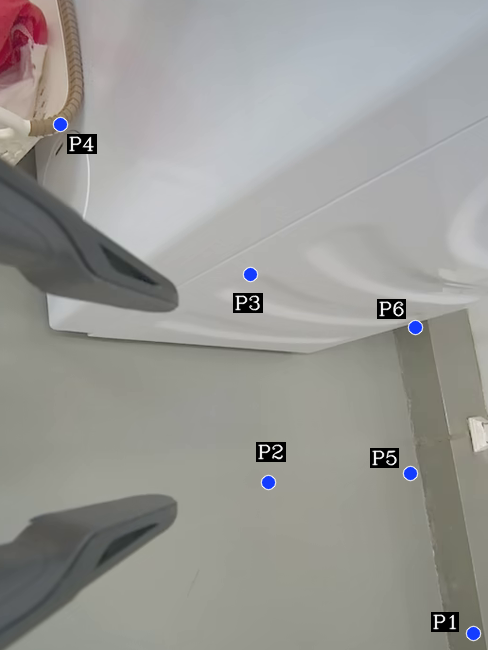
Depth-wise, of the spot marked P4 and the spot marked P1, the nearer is the spot marked P4.
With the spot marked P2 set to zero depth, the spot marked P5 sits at 26cm.
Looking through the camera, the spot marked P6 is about 92cm away.
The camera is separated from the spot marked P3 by 36cm.
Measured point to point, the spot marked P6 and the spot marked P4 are 74cm apart.
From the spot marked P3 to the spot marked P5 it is 66cm.
